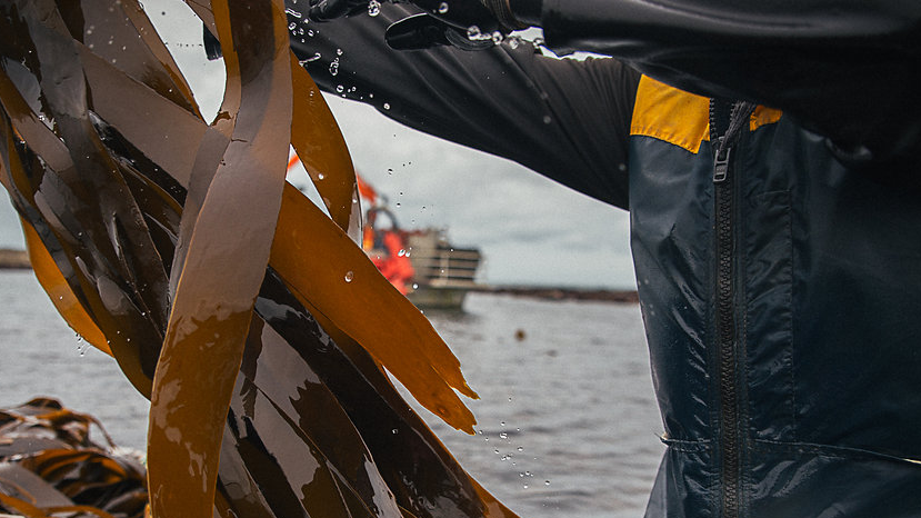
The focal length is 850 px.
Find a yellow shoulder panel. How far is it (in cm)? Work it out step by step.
Location: (680, 115)
Opposite edges: (634, 110), (777, 121)
Size in the image = √((777 − 634)² + (121 − 110)²) = 143 px
Real size ≈ 14.9 cm
Depth = focal length × real size / size in the image = 850 × 14.9 / 143 = 88.6 cm
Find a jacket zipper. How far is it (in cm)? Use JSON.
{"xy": [727, 316], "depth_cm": 84.2}
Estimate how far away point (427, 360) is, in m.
0.719
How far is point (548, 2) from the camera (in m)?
0.744
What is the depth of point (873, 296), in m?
0.770
